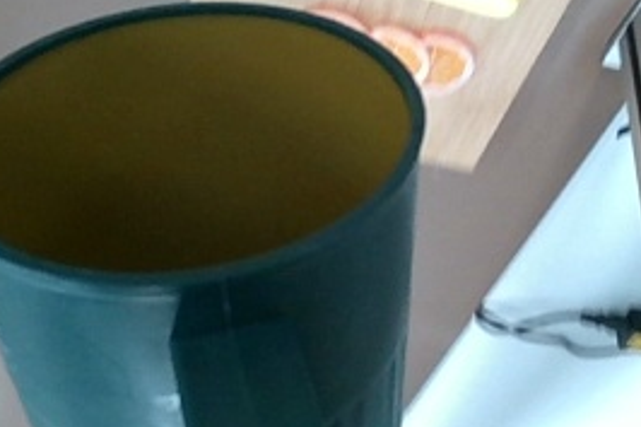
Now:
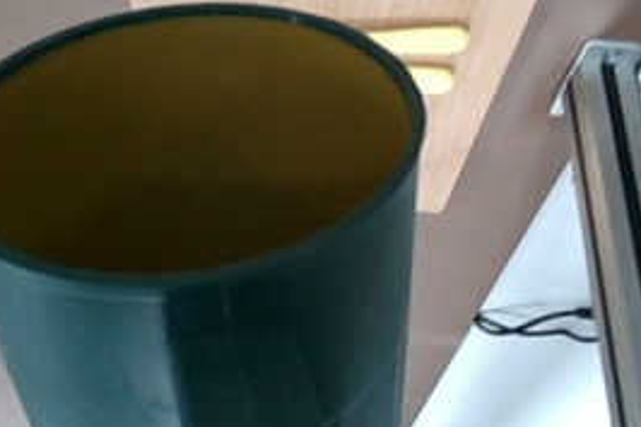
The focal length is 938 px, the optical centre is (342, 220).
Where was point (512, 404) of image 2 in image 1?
[492, 424]
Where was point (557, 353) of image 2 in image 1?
[550, 365]
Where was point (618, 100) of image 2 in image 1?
out of view
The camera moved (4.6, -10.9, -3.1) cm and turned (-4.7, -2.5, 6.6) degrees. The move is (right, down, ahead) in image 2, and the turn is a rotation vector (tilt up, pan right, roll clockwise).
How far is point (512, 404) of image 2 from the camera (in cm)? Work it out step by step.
In image 1: (492, 424)
Lens distortion: small
Corrected for the turn = (492, 424) rotated by (4.7, 2.5, -6.6) degrees = (550, 325)
Parallax in y = 325 − 404 = -79 px
Pixels from centre = 325 − 220 = 105 px
Depth = (focal length × move down − pixels from centre × move ahead) / parallax = (938 × (-10.9) − 105 × (-3.1)) / (-79) = (-10224.2 − (-325.5)) / (-79) = -9898.7 / (-79) = 125.3 cm
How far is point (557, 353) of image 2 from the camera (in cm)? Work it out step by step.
In image 1: (550, 365)
Lens distortion: small
Corrected for the turn = (550, 365) rotated by (4.7, 2.5, -6.6) degrees = (602, 261)
Parallax in y = 261 − 353 = -92 px
Pixels from centre = 261 − 220 = 41 px
Depth = (focal length × move down − pixels from centre × move ahead) / parallax = (938 × (-10.9) − 41 × (-3.1)) / (-92) = (-10224.2 − (-127.1)) / (-92) = -10097.1 / (-92) = 109.8 cm
